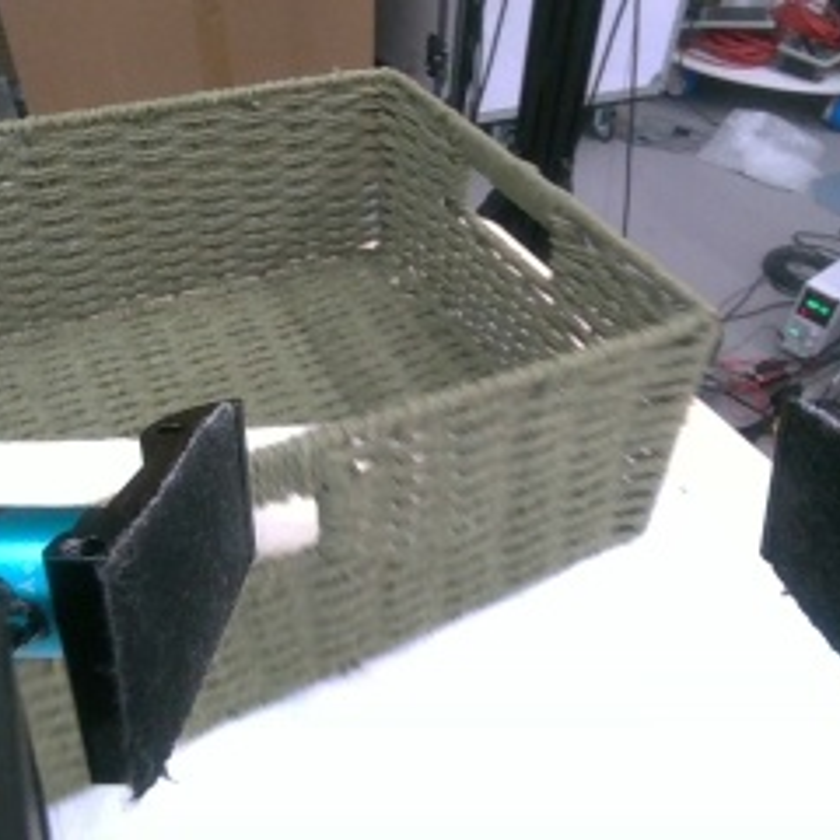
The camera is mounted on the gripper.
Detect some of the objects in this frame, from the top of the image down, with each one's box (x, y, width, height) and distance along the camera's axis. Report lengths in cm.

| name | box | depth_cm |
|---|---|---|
| red cable | [693, 32, 84, 34] | 250.3 |
| clear plastic bag | [700, 108, 122, 84] | 224.3 |

